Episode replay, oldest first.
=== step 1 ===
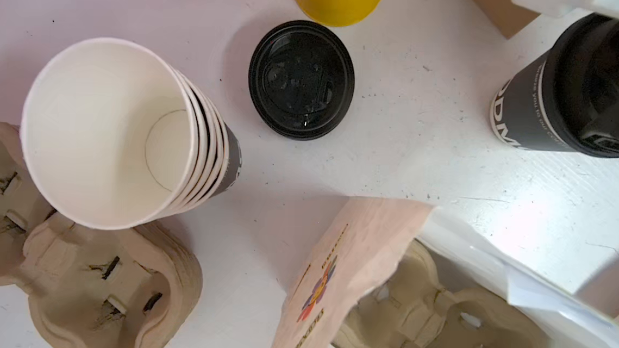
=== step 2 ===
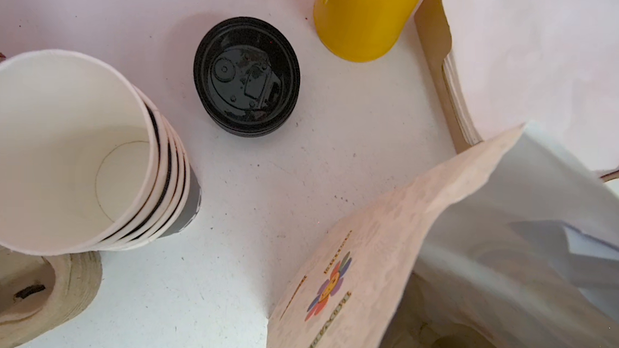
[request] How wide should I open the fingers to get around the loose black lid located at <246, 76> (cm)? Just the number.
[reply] 9.1
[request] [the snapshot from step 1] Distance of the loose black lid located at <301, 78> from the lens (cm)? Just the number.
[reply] 32.4
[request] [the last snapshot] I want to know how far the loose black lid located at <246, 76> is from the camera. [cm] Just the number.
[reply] 32.9
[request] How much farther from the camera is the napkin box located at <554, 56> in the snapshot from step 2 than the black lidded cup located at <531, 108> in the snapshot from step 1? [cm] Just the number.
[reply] 8.2
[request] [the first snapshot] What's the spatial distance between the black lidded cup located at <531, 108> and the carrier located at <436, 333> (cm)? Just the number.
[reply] 19.2
